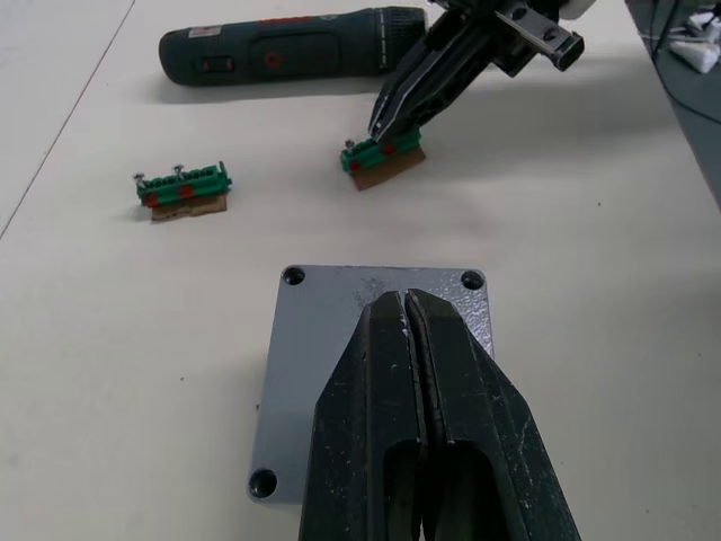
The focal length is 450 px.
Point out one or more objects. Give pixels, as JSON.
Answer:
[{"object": "lid", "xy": [316, 371]}]

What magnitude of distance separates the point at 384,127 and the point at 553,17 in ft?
0.318

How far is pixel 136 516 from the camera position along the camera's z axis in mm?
162

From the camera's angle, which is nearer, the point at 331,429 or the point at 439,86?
the point at 331,429

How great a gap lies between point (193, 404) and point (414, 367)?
14.6cm

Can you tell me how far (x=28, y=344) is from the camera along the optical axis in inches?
8.08

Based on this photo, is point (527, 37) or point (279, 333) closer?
point (279, 333)

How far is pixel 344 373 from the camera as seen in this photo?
0.069 metres

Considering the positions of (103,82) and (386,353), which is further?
(103,82)

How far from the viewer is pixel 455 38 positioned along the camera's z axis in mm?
214

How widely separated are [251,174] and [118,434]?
0.151 metres

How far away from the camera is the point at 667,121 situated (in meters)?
0.273

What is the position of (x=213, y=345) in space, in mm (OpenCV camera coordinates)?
(-66, 35, 200)

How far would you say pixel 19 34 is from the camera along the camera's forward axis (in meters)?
0.358

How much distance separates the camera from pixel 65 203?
254 mm

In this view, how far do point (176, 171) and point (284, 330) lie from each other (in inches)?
5.50

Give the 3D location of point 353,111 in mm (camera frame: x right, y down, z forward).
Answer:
(-5, -100, 282)

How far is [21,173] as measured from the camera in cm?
27.0
